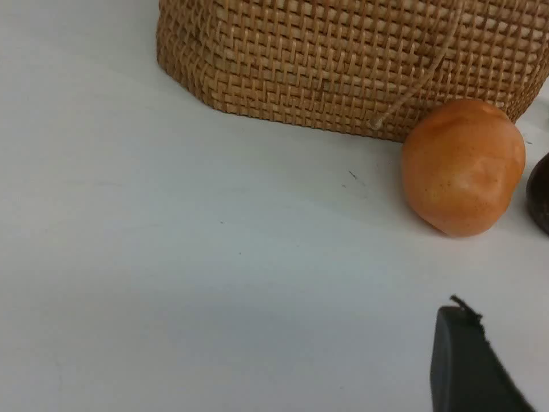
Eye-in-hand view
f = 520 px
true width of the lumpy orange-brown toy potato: 65 millimeters.
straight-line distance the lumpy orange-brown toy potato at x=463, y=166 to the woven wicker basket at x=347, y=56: 91 millimeters.
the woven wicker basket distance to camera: 294 millimeters.
